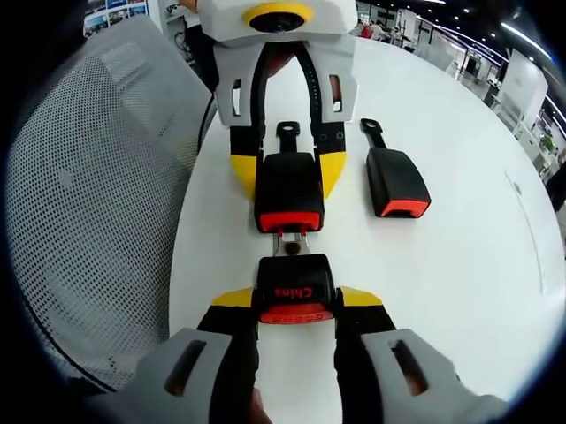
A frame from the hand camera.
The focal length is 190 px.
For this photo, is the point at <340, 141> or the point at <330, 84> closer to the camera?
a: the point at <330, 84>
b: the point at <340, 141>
a
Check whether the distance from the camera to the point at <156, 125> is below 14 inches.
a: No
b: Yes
b
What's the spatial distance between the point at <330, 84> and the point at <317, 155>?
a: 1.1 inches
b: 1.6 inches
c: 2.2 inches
c
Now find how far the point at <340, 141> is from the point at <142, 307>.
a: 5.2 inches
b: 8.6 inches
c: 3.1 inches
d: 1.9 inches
b
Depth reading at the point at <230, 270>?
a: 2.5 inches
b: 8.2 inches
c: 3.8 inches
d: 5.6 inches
d
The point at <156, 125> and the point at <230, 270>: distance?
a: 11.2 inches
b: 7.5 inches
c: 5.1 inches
b
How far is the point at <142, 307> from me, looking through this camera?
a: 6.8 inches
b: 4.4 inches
b
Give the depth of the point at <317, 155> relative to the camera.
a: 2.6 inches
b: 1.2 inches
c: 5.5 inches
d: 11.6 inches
c
